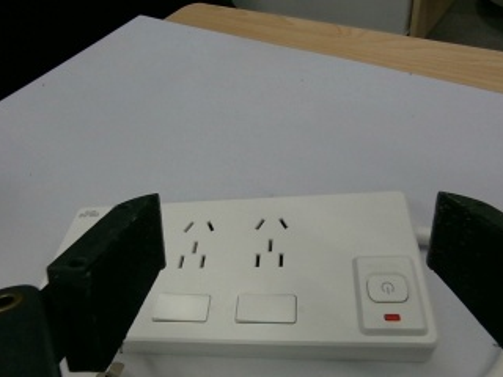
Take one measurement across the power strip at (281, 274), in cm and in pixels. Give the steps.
True span ≈ 8.5 cm
Edge pixels: (279, 355), (283, 198)
Apparent span = √((283 - 279)² + (355 - 198)²) = 157 px
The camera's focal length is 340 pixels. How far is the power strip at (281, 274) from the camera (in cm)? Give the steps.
Distance = focal length · true span / apparent span = 340 · 8.5 / 157 = 18.4 cm
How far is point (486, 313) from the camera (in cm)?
8.4
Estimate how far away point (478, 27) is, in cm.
137.0
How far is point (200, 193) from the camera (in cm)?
25.5
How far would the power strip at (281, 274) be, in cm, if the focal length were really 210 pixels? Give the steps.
Distance = focal length · true span / apparent span = 210 · 8.5 / 157 = 11.4 cm
